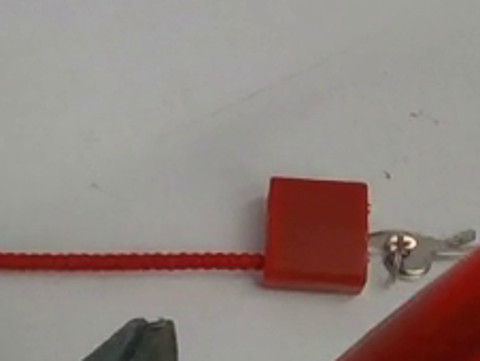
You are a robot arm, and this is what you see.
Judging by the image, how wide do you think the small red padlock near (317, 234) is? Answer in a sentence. I'd put it at 0.030 metres.
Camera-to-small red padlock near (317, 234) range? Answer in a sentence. It's about 0.248 metres away.
